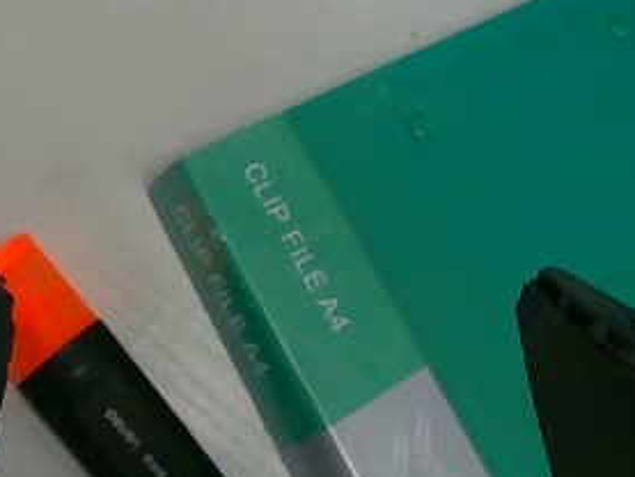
Operator: Where along the depth axis is the spot at pixel [324, 60], counting from the camera in mm? Just the number.
Robot: 289
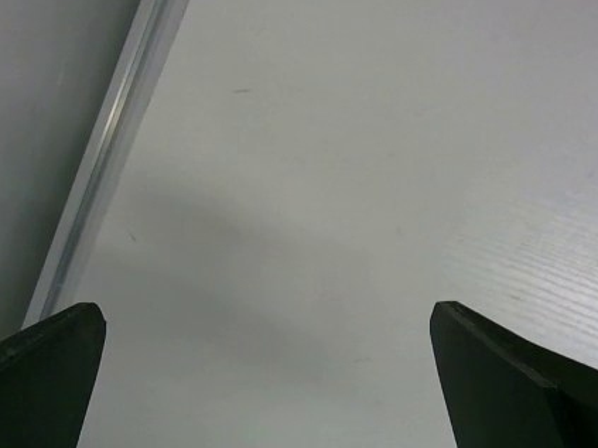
Operator: Where along the depth axis is the spot at pixel [221, 434], counting from the camera in mm? Just the number.
Robot: 303
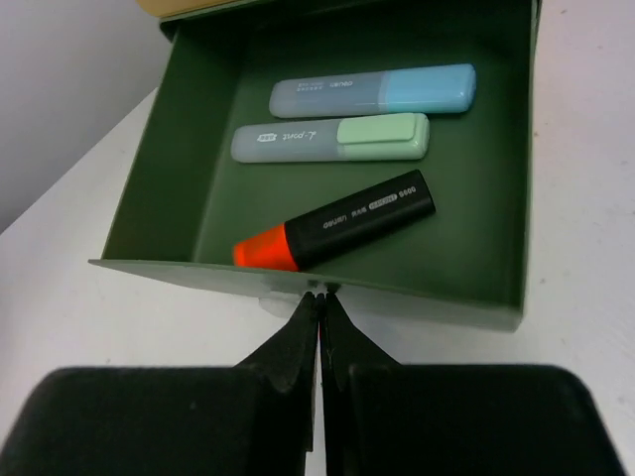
Operator: Where along the depth axis is the spot at pixel [329, 274], counting from the camera in mm? Just the number.
Robot: 197
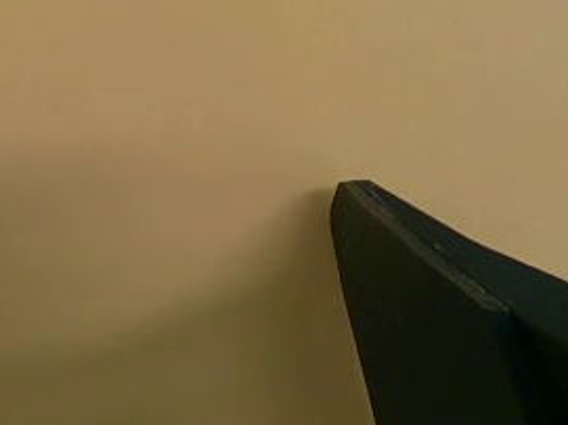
Operator: Where along the depth axis is the spot at pixel [334, 371], counting from the camera in mm? Just the number.
Robot: 151
